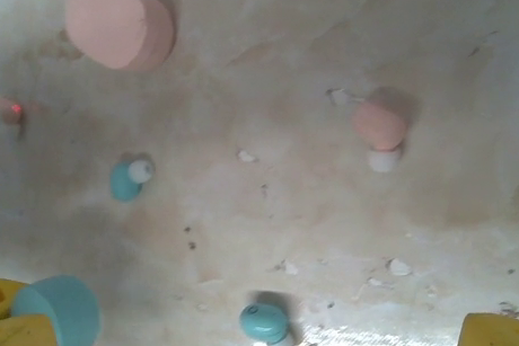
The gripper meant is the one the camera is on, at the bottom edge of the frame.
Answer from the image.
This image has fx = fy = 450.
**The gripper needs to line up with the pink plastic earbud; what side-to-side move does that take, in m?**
0.046 to the right

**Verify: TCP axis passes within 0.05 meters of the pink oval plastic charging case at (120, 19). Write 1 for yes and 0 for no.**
0

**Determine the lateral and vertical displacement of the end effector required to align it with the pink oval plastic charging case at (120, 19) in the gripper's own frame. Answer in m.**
0.063 to the left, 0.045 up

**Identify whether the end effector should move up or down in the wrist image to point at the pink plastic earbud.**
up

